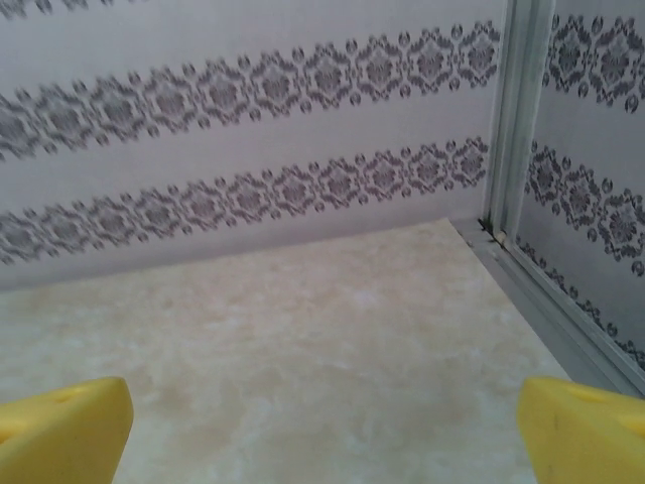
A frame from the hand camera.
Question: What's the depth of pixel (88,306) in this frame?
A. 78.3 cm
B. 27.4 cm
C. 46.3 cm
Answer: C.

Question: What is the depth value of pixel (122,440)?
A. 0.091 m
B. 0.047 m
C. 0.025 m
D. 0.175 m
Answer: A.

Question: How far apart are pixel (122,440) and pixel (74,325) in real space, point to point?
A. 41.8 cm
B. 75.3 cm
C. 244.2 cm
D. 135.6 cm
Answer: A.

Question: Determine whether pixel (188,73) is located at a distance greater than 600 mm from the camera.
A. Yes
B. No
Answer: B.

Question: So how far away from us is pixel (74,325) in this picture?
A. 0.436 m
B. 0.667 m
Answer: A.

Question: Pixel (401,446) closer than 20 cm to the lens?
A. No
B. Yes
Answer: A.

